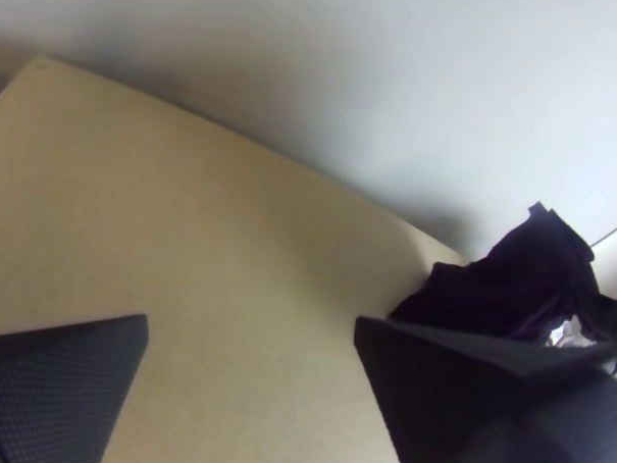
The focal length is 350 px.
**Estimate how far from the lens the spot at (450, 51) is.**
50.1 cm.

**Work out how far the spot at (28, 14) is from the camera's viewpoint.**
37.1 cm.

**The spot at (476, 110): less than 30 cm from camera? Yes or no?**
No.

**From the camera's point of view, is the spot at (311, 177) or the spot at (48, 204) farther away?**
The spot at (311, 177).

